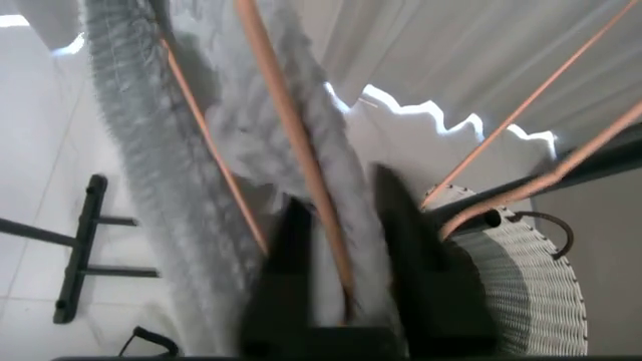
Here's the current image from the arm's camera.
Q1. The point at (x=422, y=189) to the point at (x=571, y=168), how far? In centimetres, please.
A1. 99.0

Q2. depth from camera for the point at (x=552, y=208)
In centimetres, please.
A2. 131.2

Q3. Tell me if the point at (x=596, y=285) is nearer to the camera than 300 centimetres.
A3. yes

